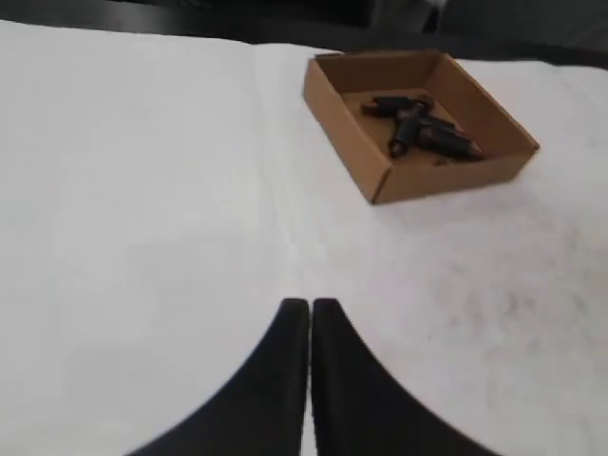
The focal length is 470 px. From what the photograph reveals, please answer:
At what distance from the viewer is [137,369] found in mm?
240

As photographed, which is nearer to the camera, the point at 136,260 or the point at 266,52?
the point at 136,260

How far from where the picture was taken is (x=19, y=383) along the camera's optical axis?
0.225m

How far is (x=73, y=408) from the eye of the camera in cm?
22.2

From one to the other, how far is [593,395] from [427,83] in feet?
1.057

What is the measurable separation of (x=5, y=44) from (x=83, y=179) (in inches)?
7.18

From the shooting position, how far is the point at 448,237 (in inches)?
13.79

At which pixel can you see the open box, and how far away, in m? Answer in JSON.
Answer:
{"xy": [342, 133], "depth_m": 0.378}

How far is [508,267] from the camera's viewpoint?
0.341m

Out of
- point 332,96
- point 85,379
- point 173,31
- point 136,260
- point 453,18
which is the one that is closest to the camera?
point 85,379

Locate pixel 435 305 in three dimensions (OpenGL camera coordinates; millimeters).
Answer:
(84, -63, -304)

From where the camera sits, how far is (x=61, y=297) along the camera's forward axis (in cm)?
25.8

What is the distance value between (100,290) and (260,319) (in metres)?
0.092

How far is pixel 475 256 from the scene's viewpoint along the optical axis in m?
0.342

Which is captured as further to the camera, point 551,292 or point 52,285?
point 551,292

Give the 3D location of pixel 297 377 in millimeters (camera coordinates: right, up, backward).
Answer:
(-1, -30, -82)

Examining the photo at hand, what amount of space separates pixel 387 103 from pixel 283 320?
36.4cm

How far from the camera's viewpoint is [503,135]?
0.415 m
